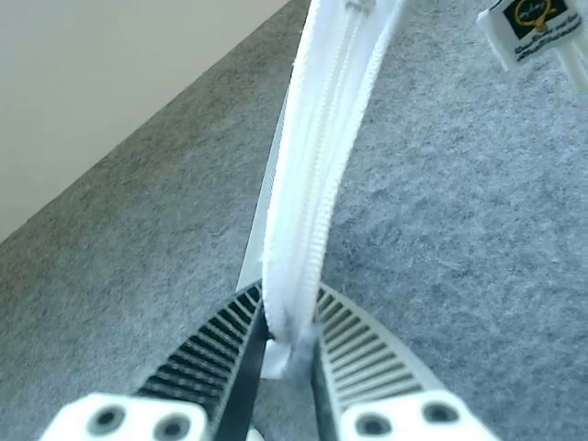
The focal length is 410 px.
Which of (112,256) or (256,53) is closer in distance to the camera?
(112,256)

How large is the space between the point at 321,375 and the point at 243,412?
21mm

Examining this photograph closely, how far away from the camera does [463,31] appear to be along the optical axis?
0.357 metres

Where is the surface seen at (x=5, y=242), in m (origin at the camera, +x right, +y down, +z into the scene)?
(-0.327, 0.024, 0.472)

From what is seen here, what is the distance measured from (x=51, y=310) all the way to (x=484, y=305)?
361 millimetres

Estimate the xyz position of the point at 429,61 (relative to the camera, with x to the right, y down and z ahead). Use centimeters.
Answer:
(11.5, -13.6, 35.5)

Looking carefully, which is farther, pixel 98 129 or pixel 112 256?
pixel 98 129

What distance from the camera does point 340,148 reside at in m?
0.096

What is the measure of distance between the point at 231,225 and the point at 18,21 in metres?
0.283

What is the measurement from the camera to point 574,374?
20.2cm

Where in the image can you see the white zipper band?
[322, 137]

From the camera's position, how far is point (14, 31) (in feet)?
1.278

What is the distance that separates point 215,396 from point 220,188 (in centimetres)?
29.8

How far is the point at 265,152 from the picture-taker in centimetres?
37.7

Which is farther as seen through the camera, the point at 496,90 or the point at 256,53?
the point at 256,53

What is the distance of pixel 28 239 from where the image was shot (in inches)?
17.96

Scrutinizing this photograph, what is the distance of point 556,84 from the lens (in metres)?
0.292

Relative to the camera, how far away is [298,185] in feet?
0.325
